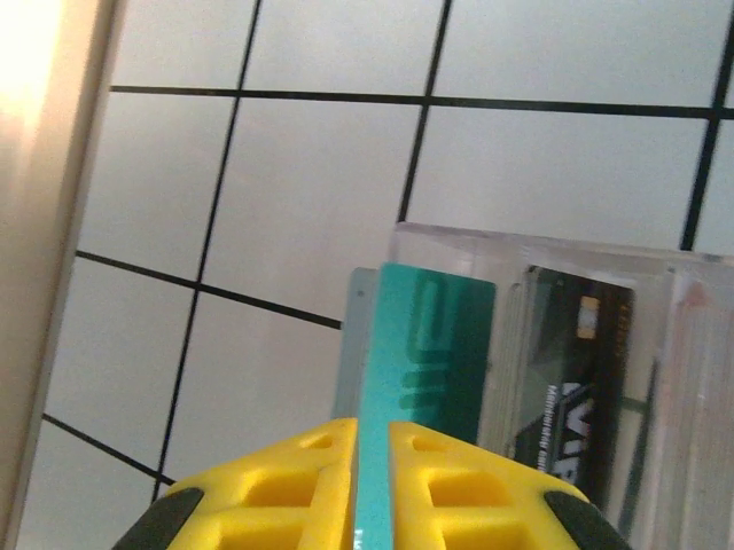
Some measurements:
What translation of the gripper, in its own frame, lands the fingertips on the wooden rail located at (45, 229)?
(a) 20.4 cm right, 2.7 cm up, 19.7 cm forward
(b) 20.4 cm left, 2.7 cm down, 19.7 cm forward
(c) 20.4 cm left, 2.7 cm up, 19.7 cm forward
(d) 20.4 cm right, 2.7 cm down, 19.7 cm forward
(b)
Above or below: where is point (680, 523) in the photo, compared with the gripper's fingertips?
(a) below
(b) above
(a)
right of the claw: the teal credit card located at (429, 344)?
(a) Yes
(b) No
(a)
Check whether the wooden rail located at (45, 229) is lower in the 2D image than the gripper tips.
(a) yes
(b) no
(b)
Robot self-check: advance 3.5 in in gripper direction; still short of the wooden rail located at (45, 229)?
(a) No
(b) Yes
(b)
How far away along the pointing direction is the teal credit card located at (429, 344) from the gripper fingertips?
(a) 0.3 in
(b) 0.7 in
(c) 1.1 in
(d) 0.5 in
(c)
